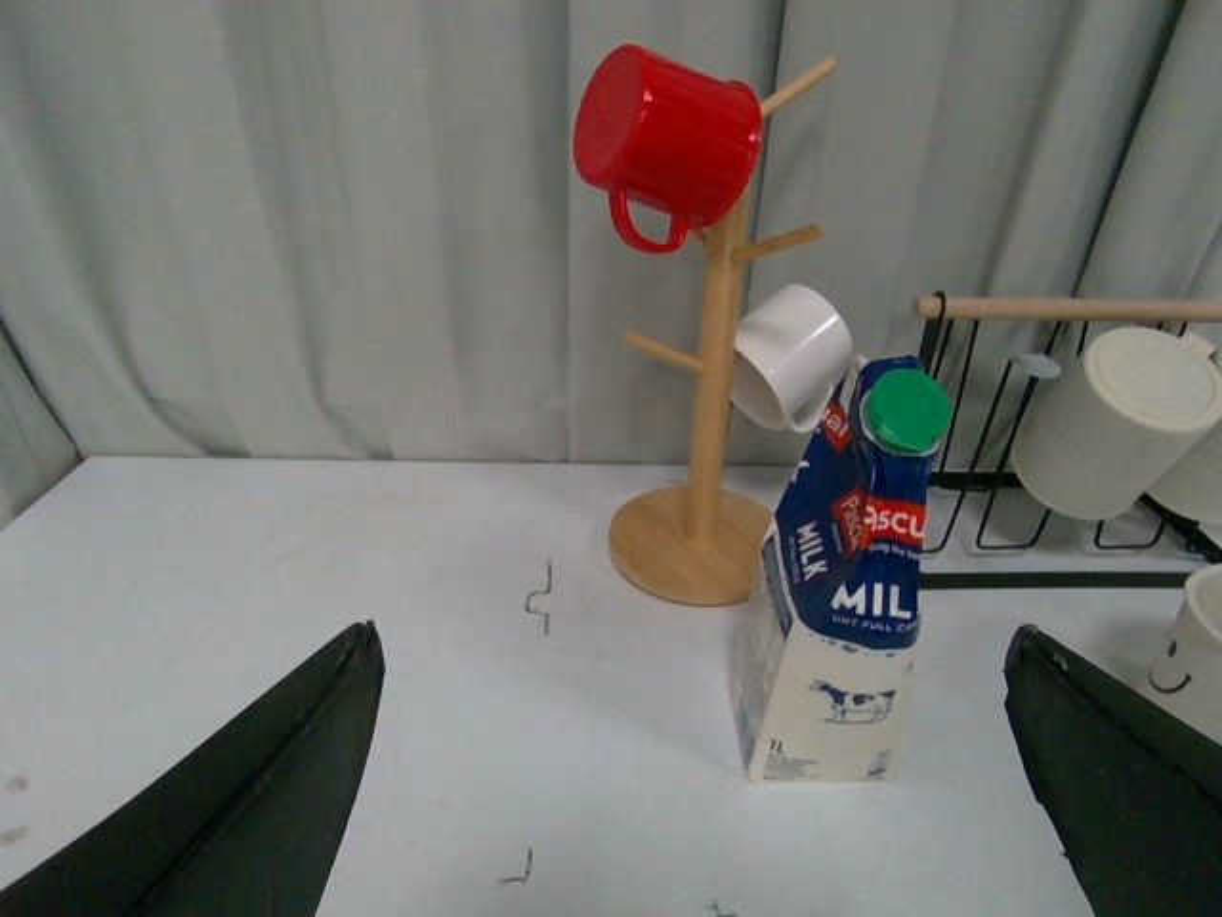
Prompt: To fix the centring error on the cup, should the camera be rotated right or left?
1: right
2: left
Response: 1

Prompt: To approach the cup, should a gripper at the image's centre head left or right in the picture?
1: left
2: right
Response: 2

Prompt: A tool is carried from the small white mug at <1180, 682> straight over to the red mug at <669, 134>. Does it head left or right in the picture?
1: right
2: left
Response: 2

